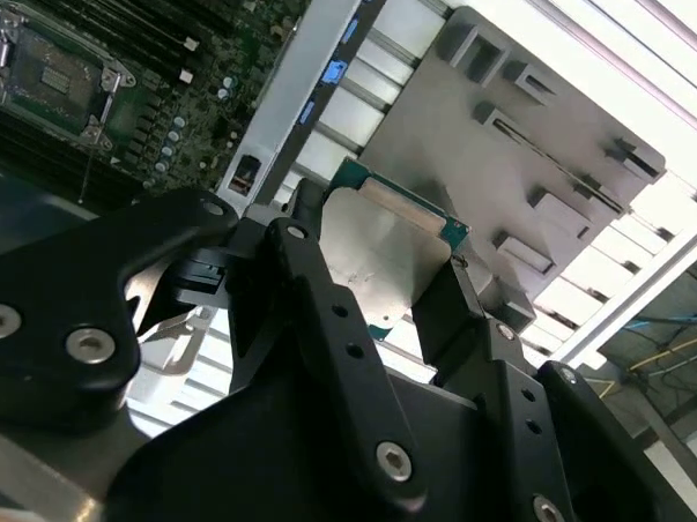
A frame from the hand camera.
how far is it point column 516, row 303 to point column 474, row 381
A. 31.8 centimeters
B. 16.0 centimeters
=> A
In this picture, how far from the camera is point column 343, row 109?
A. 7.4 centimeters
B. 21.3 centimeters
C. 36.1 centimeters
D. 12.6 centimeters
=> C
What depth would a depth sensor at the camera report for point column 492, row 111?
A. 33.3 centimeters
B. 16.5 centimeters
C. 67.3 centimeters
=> A
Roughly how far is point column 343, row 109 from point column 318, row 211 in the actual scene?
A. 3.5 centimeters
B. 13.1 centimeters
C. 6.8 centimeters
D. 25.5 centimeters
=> D
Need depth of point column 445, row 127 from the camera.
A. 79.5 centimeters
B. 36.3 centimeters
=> B
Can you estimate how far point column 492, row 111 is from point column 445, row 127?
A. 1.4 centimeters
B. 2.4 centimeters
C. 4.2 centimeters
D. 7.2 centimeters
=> C
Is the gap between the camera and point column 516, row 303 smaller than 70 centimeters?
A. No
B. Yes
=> B
